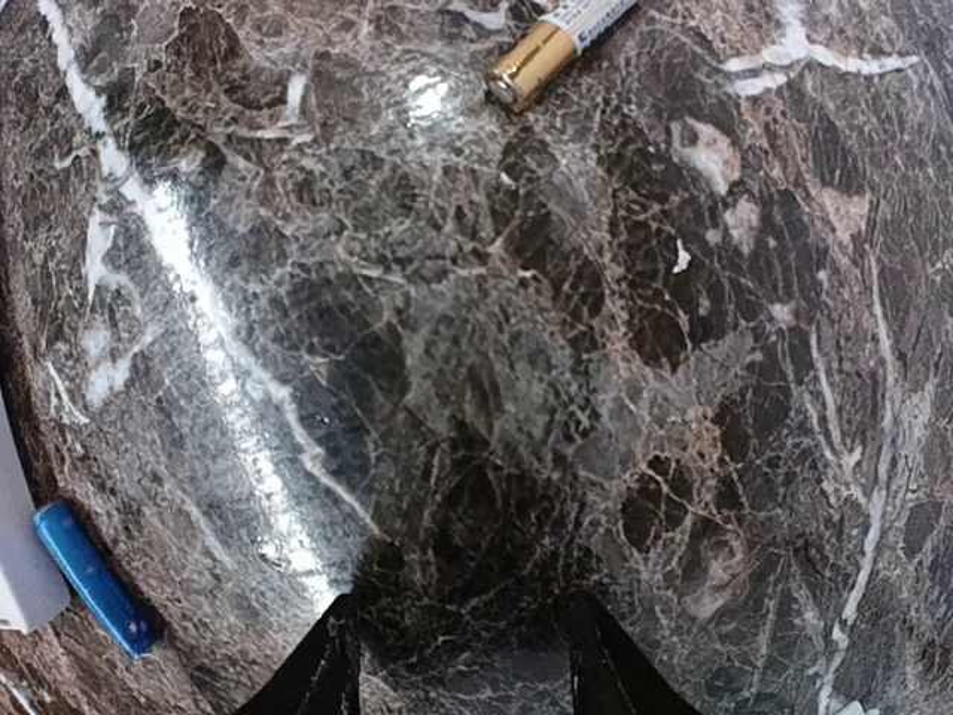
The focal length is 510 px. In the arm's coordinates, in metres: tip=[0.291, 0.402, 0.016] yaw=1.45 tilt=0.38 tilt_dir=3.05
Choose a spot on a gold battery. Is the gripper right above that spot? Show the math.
Gold battery: at (538, 58)
Going straight down, the gripper lands at: (464, 612)
Gap right in the picture ≈ 0.014 m
Gap up in the picture ≈ 0.104 m
Picture right, in the arm's axes = (cos(yaw), sin(yaw)) = (cos(1.45), sin(1.45)) = (0.121, 0.993)
Picture up, in the arm's axes = (-sin(yaw), cos(yaw)) = (-0.993, 0.121)
Move = gap right · picture right + gap up · picture up = 0.014 · (0.121, 0.993) + 0.104 · (-0.993, 0.121) = (-0.102, 0.026) m
Goal = tip + move = (0.291, 0.402) + (-0.102, 0.026) = (0.189, 0.428) m
Length of the move = √((-0.102)² + 0.026²) = 0.105 m
Lined up (within 0.02 m)? 0.105 ≥ 0.02, so no
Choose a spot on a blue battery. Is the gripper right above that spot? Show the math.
Blue battery: at (64, 539)
Going straight down, the gripper lands at: (464, 612)
Gap right in the picture ≈ -0.096 m
Gap up in the picture ≈ 0.009 m
Picture right, in the arm's axes = (cos(yaw), sin(yaw)) = (cos(1.45), sin(1.45)) = (0.121, 0.993)
Picture up, in the arm's axes = (-sin(yaw), cos(yaw)) = (-0.993, 0.121)
Move = gap right · picture right + gap up · picture up = -0.096 · (0.121, 0.993) + 0.009 · (-0.993, 0.121) = (-0.021, -0.094) m
Goal = tip + move = (0.291, 0.402) + (-0.021, -0.094) = (0.270, 0.308) m
Length of the move = √((-0.021)² + (-0.094)²) = 0.096 m
Lined up (within 0.02 m)? 0.096 ≥ 0.02, so no
